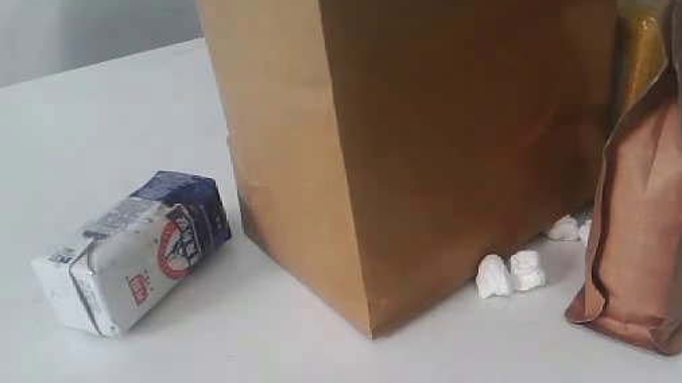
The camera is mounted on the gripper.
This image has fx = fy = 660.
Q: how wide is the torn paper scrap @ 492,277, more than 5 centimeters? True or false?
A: False
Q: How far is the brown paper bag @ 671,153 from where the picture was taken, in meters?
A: Roughly 0.298 meters
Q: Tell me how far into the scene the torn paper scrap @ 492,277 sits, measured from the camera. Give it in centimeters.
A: Roughly 39.0 centimeters
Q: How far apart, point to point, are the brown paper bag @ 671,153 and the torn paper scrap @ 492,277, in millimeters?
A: Roughly 129 millimeters
